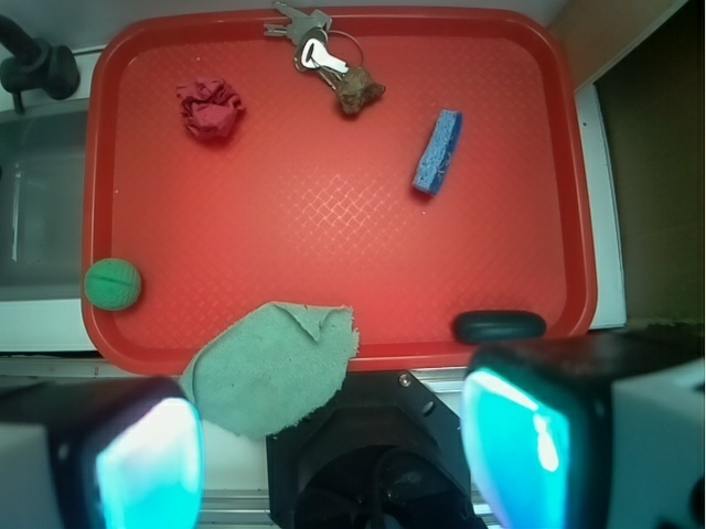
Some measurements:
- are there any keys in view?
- yes, there's a bunch of keys at the top edge of the tray.
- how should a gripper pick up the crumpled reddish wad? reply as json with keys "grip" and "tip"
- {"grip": "gentle pinch from above", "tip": "close slowly, since it looks light and could get squashed"}
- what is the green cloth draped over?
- the tray's edge
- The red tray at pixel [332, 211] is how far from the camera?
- 12.5 inches
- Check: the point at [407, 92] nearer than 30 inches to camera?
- yes
